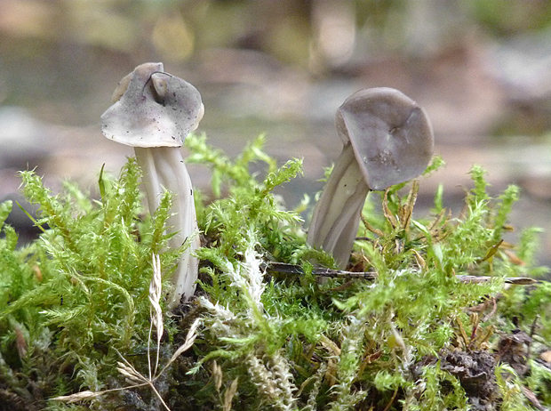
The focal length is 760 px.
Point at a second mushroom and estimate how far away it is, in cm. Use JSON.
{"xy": [160, 152], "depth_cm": 15.4}
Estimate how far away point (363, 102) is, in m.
0.15
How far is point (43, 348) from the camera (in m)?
0.15
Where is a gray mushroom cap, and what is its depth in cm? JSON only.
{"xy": [152, 109], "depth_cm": 14.7}
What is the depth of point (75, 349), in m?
0.15
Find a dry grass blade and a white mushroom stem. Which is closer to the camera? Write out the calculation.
Dry grass blade: pixel (186, 343), depth ≈ 13.6 cm
White mushroom stem: pixel (180, 211), depth ≈ 15.6 cm
Compare the depths: 13.6 < 15.6
Answer: dry grass blade
